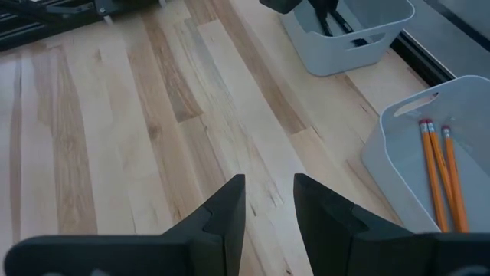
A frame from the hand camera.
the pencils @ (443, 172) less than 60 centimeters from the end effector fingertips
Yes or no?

Yes

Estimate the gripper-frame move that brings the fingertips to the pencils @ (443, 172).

22.5 centimeters right / 8.5 centimeters down / 16.6 centimeters forward

